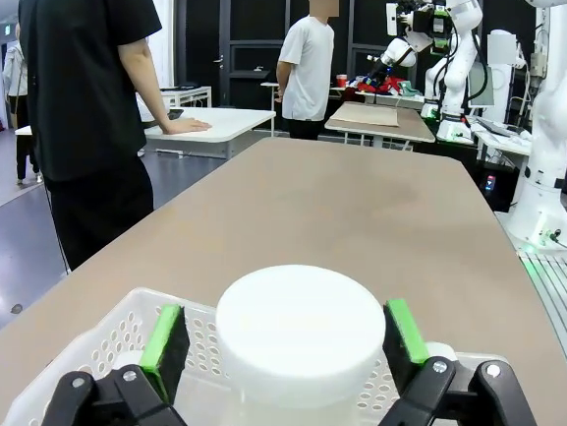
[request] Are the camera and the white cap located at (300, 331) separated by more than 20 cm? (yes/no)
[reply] No
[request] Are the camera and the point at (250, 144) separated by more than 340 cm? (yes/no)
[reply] Yes
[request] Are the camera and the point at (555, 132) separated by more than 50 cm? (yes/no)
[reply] Yes
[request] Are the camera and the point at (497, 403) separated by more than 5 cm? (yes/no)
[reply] Yes
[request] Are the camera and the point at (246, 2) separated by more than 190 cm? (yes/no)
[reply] Yes
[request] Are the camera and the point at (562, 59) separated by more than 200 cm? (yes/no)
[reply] Yes
